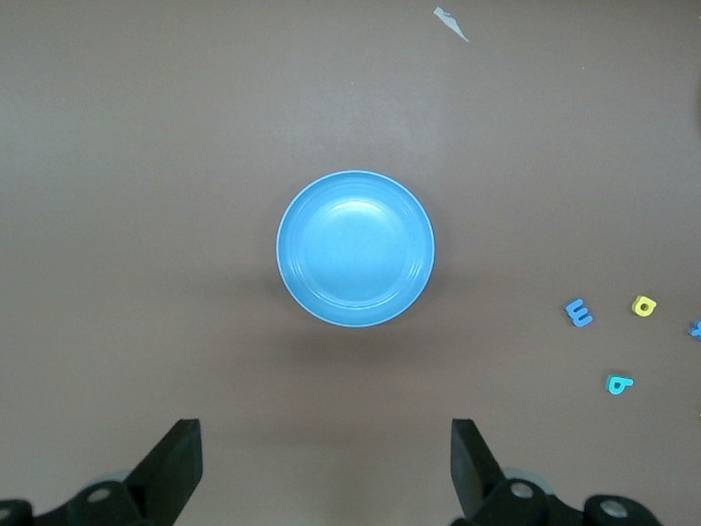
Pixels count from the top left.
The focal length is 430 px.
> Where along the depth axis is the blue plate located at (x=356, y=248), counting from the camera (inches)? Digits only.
21.6
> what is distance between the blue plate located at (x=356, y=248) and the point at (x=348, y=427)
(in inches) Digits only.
10.1
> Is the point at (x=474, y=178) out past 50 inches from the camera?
No.
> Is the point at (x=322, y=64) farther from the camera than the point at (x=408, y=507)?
No.
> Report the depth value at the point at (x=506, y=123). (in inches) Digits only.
20.6
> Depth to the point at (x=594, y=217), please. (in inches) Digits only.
21.4
